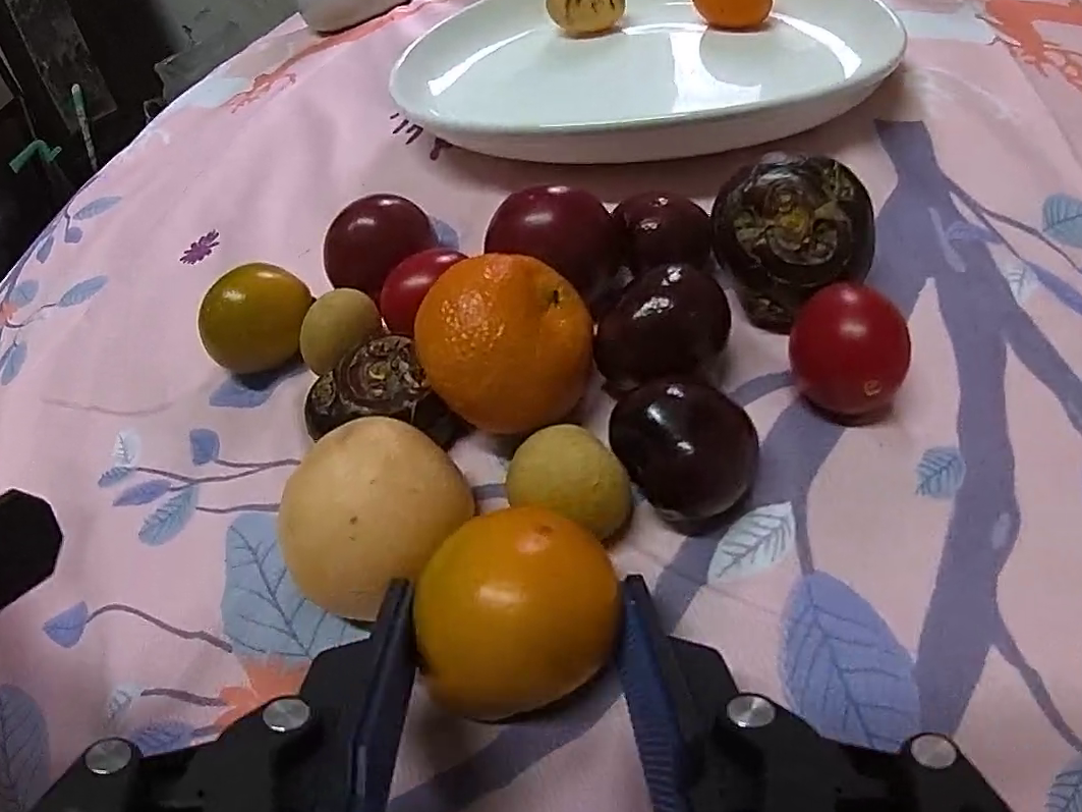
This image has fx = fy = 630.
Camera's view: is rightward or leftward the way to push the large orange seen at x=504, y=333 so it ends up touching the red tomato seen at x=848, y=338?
Rightward.

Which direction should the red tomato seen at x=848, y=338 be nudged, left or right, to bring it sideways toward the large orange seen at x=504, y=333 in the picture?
Left.

